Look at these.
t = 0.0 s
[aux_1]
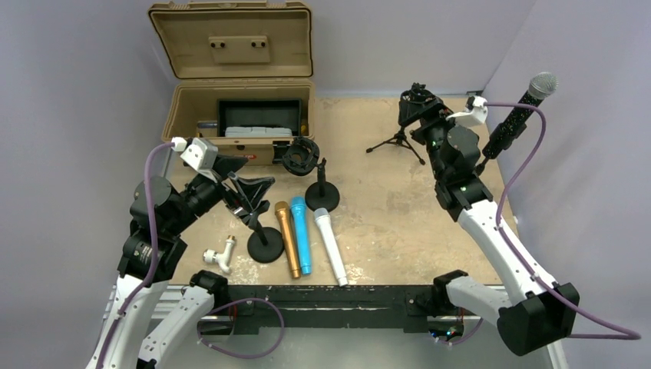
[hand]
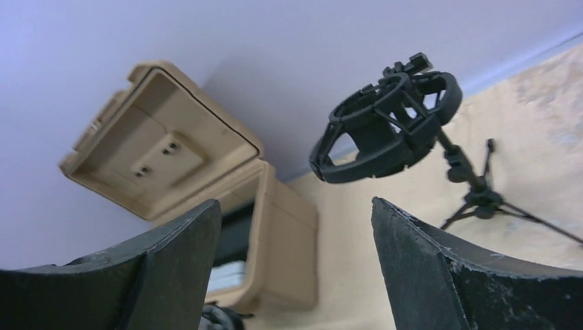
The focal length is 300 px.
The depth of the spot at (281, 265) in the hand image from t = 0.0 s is 477 millimeters.
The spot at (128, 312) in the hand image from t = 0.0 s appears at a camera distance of 67 millimeters.
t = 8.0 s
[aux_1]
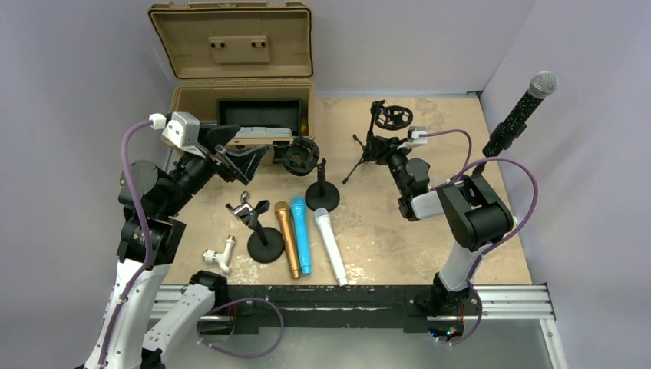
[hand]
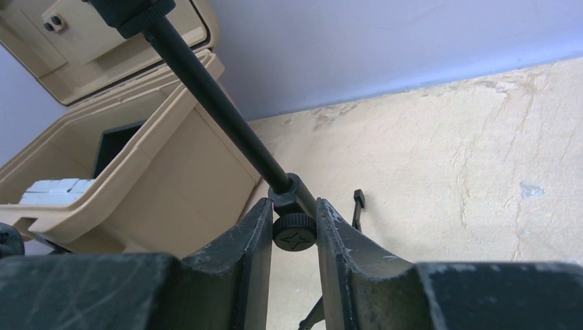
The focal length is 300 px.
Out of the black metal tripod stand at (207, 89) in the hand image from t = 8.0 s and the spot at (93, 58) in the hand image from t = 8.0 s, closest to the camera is the black metal tripod stand at (207, 89) in the hand image from t = 8.0 s.
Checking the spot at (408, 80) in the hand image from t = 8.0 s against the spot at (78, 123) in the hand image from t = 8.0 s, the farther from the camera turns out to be the spot at (78, 123) in the hand image from t = 8.0 s.
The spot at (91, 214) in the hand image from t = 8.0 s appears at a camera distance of 227 millimeters.
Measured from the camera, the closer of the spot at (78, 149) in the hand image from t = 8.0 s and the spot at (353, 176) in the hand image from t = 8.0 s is the spot at (353, 176) in the hand image from t = 8.0 s.
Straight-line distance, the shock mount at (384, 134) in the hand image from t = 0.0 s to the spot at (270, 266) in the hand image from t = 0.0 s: 352 millimeters.
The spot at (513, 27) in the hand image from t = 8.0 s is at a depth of 344 millimeters.
